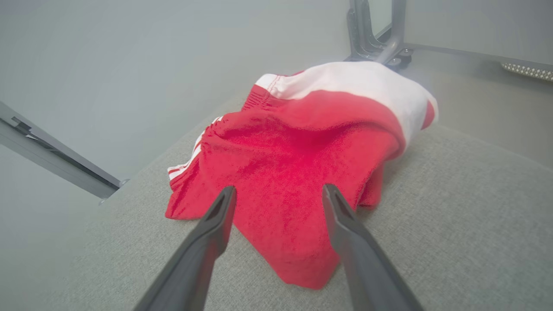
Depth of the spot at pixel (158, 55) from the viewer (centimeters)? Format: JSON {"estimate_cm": 48.2}
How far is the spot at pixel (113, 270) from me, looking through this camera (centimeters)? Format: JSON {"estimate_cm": 21.5}
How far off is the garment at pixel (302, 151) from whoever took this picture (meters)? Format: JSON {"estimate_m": 0.153}
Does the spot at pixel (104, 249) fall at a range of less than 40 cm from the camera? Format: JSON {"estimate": true}
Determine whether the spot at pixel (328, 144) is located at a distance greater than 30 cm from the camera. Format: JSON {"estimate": false}
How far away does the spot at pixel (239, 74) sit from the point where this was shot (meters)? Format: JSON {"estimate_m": 0.600}
